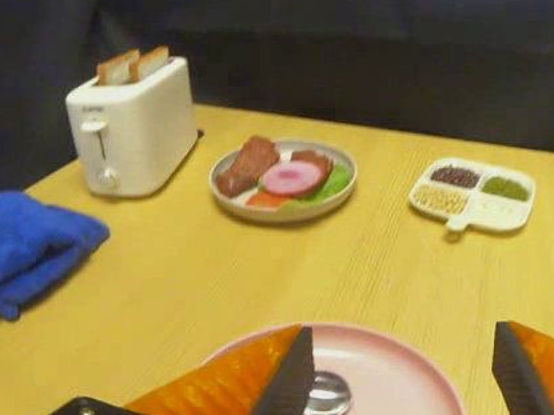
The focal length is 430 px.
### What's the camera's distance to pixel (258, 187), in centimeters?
about 56.0 centimeters

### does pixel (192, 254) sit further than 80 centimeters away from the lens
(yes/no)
no

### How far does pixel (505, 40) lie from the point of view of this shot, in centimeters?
about 54.9 centimeters

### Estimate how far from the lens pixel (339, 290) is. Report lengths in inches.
about 16.4 inches

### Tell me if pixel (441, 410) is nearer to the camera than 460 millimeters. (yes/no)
yes

